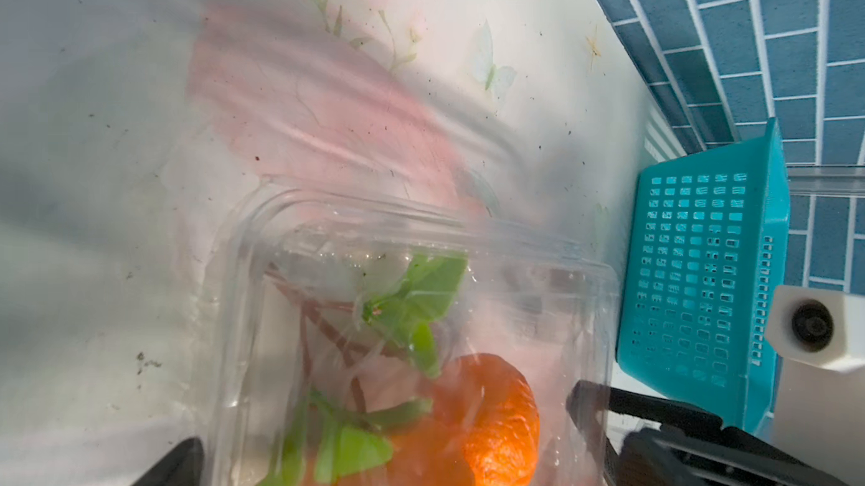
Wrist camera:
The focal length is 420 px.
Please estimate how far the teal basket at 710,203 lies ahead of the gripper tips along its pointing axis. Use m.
Approximately 0.269 m
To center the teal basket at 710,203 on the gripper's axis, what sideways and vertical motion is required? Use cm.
26.5 cm to the right / 8.0 cm down
